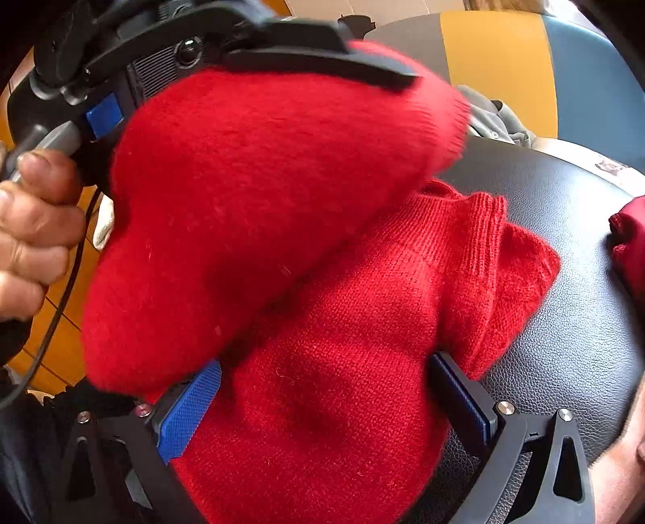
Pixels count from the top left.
Input: Figure out the depth difference between the point at [502, 143] and the closer red sweater @ [347, 347]
(in mm) Return JSON.
Output: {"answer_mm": 146}
Input: Can you tell me which is farther away, the point at [367, 293] or the point at [306, 448]? Return JSON.
Output: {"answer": "point at [367, 293]"}
Input: What's the distance to the point at [329, 420] from the camera position in mm? Return JSON.
Output: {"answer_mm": 91}
Input: Give the 3D distance separating the red sweater @ [347, 347] and the point at [306, 448]. (in mm) Return JSON.
Output: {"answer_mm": 48}
Input: From the camera, how far is the point at [329, 267] in mm? Return JSON.
Output: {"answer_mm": 122}
Input: Depth of the point at [243, 458] from the viewer in mm? Return JSON.
Output: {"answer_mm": 87}
Input: Estimate the distance from the camera to the point at [478, 281]. (in mm) Return JSON.
Output: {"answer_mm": 106}
Input: Give an estimate of the distance between the point at [478, 281] and the point at [367, 293]. (in mm) Return JSON.
Output: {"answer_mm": 58}
